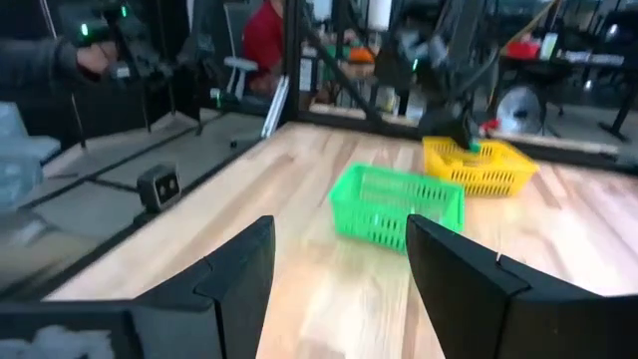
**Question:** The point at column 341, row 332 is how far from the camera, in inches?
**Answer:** About 11.1 in

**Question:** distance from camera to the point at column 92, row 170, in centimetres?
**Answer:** About 229.4 cm

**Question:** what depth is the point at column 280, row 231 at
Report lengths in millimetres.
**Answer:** About 406 mm

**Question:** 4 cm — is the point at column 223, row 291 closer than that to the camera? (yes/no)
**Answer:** No

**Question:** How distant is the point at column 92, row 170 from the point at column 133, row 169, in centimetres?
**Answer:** About 26.5 cm

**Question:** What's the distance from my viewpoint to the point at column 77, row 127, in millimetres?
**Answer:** About 2533 mm

